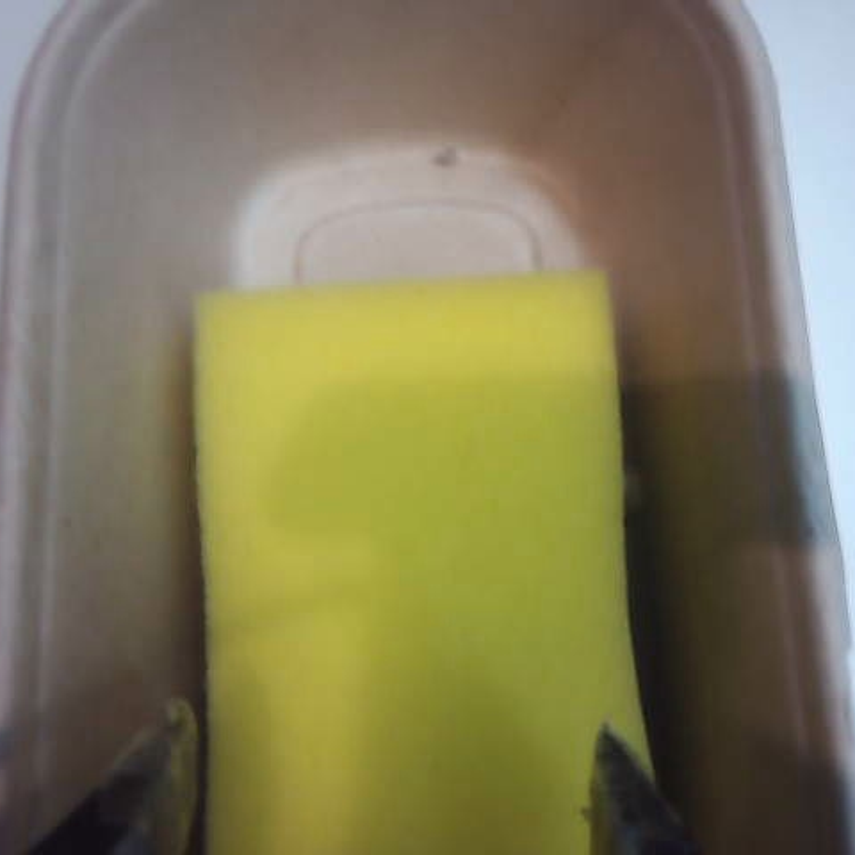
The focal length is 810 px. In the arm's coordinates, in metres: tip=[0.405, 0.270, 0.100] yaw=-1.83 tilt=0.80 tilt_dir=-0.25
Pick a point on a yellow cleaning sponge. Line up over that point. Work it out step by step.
Yellow cleaning sponge: at (412, 535)
Spot straight below the gripper: (405, 723)
Offset right in the picture ≈ 0.000 m
Offset up in the picture ≈ 0.026 m
Picture right, in the arm's axes = (cos(yaw), sin(yaw)) = (cos(-1.83), sin(-1.83)) = (-0.256, -0.967)
Picture up, in the arm's axes = (-sin(yaw), cos(yaw)) = (0.967, -0.256)
Move = offset right × picture right + offset up × picture up = 0.000 × (-0.256, -0.967) + 0.026 × (0.967, -0.256) = (0.025, -0.007) m
Goal = tip + move = (0.405, 0.270) + (0.025, -0.007) = (0.430, 0.263) m
Length of the move = √(0.025² + (-0.007)²) = 0.026 m
Lined up to begin with (within 0.02 m)? 0.026 ≥ 0.02, so no
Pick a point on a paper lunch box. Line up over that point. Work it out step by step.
Paper lunch box: at (45, 444)
Spot straight below the gripper: (405, 723)
Offset right in the picture ≈ -0.050 m
Offset up in the picture ≈ 0.037 m
Picture right, in the arm's axes = (cos(yaw), sin(yaw)) = (cos(-1.83), sin(-1.83)) = (-0.256, -0.967)
Picture up, in the arm's axes = (-sin(yaw), cos(yaw)) = (0.967, -0.256)
Move = offset right × picture right + offset up × picture up = -0.050 × (-0.256, -0.967) + 0.037 × (0.967, -0.256) = (0.049, 0.039) m
Goal = tip + move = (0.405, 0.270) + (0.049, 0.039) = (0.454, 0.309) m
Length of the move = √(0.049² + 0.039²) = 0.063 m
Lined up to begin with (within 0.02 m)? 0.063 ≥ 0.02, so no
